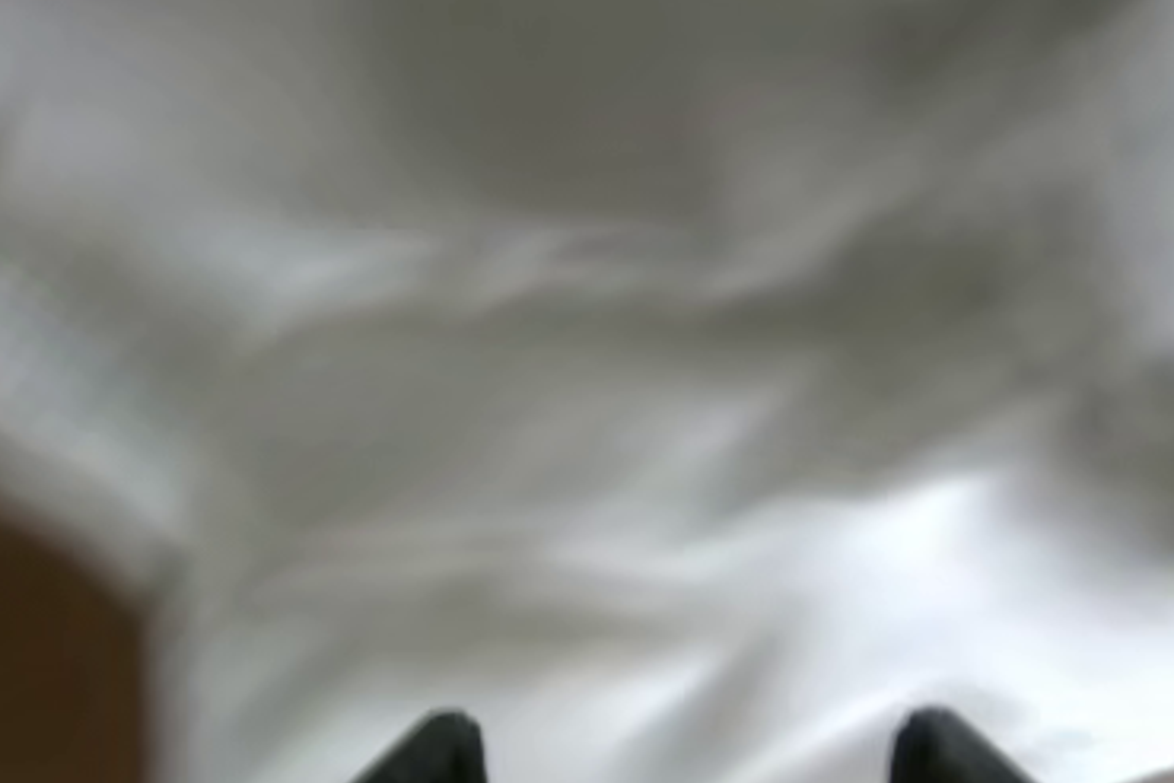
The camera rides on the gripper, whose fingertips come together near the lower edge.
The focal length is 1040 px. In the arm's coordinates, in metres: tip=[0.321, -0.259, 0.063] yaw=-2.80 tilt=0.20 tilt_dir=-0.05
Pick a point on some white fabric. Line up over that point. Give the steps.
White fabric: at (736, 284)
Going straight down, the gripper lands at: (770, 447)
Offset right in the picture ~ -0.006 m
Offset up in the picture ~ 0.025 m
Picture right, in the arm's axes = (cos(yaw), sin(yaw)) = (cos(-2.80), sin(-2.80)) = (-0.942, -0.335)
Picture up, in the arm's axes = (-sin(yaw), cos(yaw)) = (0.335, -0.942)
Move = offset right * picture right + offset up * picture up = -0.006 * (-0.942, -0.335) + 0.025 * (0.335, -0.942) = (0.014, -0.022) m
Goal = tip + move = (0.321, -0.259) + (0.014, -0.022) = (0.335, -0.281) m
Length of the move = sqrt(0.014**2 + (-0.022)**2) = 0.026 m
Lined up already (within 0.02 m)? 0.026 >= 0.02, so no
